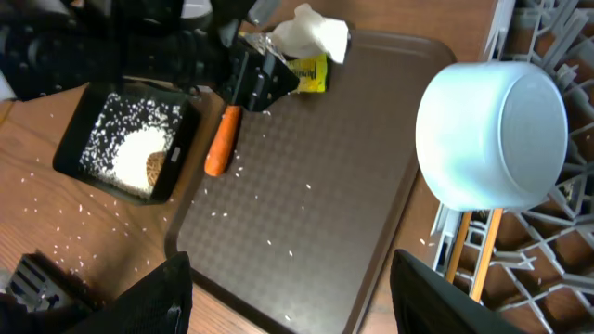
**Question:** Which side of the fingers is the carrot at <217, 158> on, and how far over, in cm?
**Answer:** From here, 11.2 centimetres to the left.

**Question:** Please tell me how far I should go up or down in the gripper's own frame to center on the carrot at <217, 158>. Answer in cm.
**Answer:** Go 9.8 centimetres down.

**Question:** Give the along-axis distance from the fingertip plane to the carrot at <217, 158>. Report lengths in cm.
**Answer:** Roughly 32.4 centimetres.

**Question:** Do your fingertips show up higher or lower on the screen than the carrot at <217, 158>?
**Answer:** The fingertips are lower in the photo.

